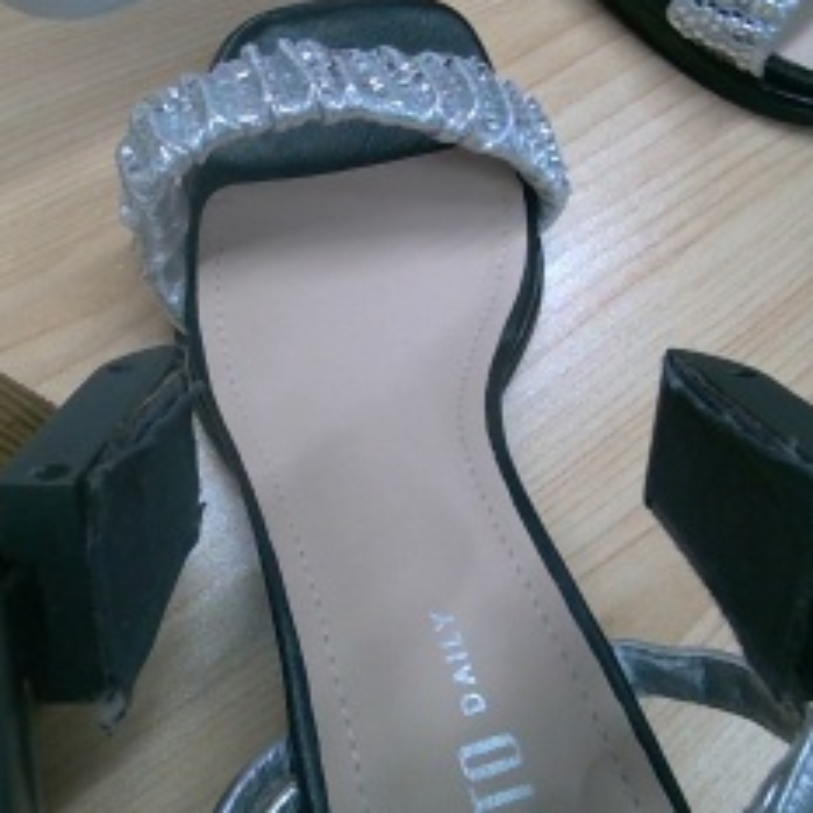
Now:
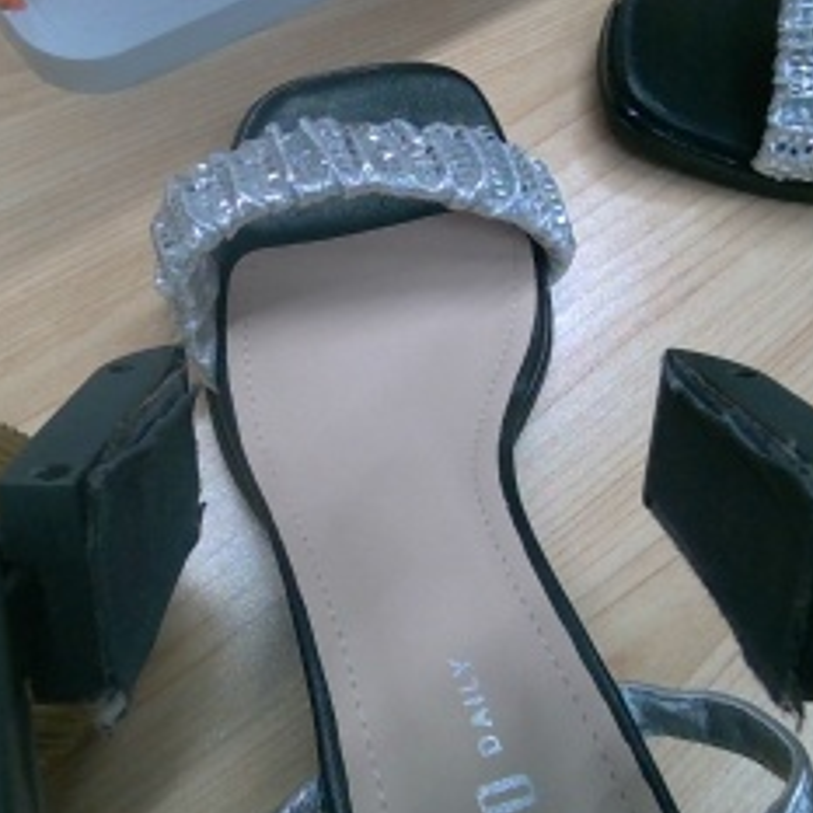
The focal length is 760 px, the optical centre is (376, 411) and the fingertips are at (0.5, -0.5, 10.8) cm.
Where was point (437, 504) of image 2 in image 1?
[421, 454]
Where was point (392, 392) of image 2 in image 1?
[374, 338]
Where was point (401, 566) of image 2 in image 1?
[381, 517]
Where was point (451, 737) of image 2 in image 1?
[432, 694]
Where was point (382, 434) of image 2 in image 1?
[362, 381]
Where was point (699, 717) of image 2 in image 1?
[695, 675]
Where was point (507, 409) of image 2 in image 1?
[494, 359]
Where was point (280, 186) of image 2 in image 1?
[257, 106]
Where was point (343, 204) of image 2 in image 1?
[325, 131]
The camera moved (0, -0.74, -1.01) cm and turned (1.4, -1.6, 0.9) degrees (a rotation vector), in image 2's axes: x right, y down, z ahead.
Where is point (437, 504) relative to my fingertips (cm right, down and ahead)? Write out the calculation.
Same point in image 1: (421, 454)
Lens distortion: small
With the camera's turn undone = (421, 454) rotated by (-1.4, 1.6, -0.9) degrees = (443, 472)
Shift in y = 472 − 504 = -32 px
Pixels from centre = 472 − 411 = 61 px
Depth = (focal length × move down − pixels from centre × move ahead) ÷ shift = (760 × (-0.74) − 61 × (-1.01)) ÷ (-32) = (-562.4 − (-61.61)) ÷ (-32) = -500.79 ÷ (-32) = 15.6 cm
Right of the camera = (x − centre x) × depth ÷ focal length = (437 − 376) × 15.6 ÷ 760 = 1.3 cm
Down from the camera = (y − centre y) × depth ÷ focal length = (504 − 411) × 15.6 ÷ 760 = 1.9 cm
Offset = (right, down, depth) − fingertips = (1.3, 1.9, 15.6) − (0.5, -0.5, 10.8) = (0.8, 2.4, 4.8) cm
Is that point where the fingertips would close? no
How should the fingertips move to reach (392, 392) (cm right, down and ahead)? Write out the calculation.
Same point in image 1: (374, 338)
Lens distortion: small
With the camera's turn undone = (374, 338) rotated by (-1.4, 1.6, -0.9) degrees = (394, 357)
Shift in y = 357 − 392 = -35 px
Pixels from centre = 357 − 411 = -54 px
Depth = (focal length × move down − pixels from centre × move ahead) ÷ shift = (760 × (-0.74) − (-54) × (-1.01)) ÷ (-35) = (-562.4 − 54.54) ÷ (-35) = -616.94 ÷ (-35) = 17.6 cm
Right of the camera = (x − centre x) × depth ÷ focal length = (392 − 376) × 17.6 ÷ 760 = 0.4 cm
Down from the camera = (y − centre y) × depth ÷ focal length = (392 − 411) × 17.6 ÷ 760 = -0.4 cm
Offset = (right, down, depth) − fingertips = (0.4, -0.4, 17.6) − (0.5, -0.5, 10.8) = (-0.1, 0.1, 6.8) cm
Is that point where the fingertips would close? no
